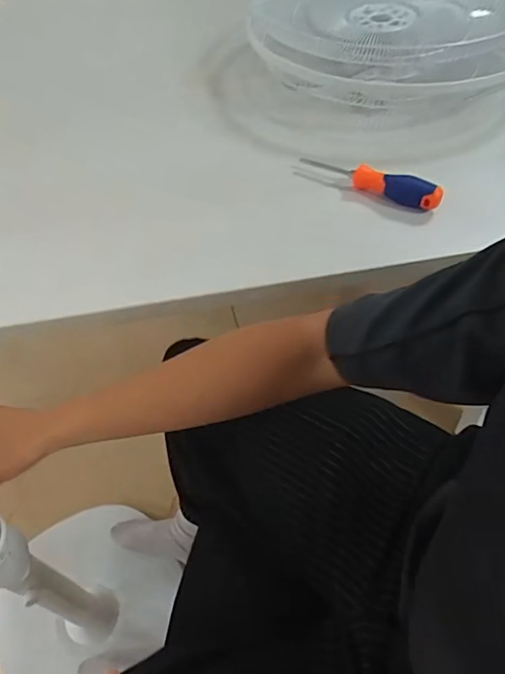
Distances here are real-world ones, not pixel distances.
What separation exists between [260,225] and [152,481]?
74.7cm

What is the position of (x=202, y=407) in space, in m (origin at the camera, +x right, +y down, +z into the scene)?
(-0.047, 0.065, 0.450)

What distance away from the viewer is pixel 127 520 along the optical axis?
109.1 cm

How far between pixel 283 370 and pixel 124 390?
5.68 inches

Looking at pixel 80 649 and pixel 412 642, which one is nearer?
pixel 412 642

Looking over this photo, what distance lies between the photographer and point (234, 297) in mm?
553

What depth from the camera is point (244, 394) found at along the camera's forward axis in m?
0.450

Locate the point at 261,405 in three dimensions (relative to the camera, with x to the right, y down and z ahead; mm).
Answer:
(7, 64, 454)

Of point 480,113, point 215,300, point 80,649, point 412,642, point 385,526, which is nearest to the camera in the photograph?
point 412,642

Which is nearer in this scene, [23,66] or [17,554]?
[17,554]

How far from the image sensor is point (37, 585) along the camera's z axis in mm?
677

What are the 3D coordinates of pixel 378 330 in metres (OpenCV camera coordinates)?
(0.093, -0.004, 0.380)

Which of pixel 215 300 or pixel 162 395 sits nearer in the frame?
pixel 162 395

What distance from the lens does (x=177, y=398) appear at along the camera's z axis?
44.6 cm

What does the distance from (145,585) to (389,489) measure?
2.326 feet

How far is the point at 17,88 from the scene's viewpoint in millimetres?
1237

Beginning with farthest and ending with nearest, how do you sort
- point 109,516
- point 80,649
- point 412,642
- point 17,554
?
point 109,516 → point 80,649 → point 17,554 → point 412,642

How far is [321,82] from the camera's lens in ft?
2.288

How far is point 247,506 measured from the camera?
610 millimetres

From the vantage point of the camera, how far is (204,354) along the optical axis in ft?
1.451

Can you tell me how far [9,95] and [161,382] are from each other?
1.168 m

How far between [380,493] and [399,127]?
0.515 meters

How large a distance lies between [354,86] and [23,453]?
24.31 inches
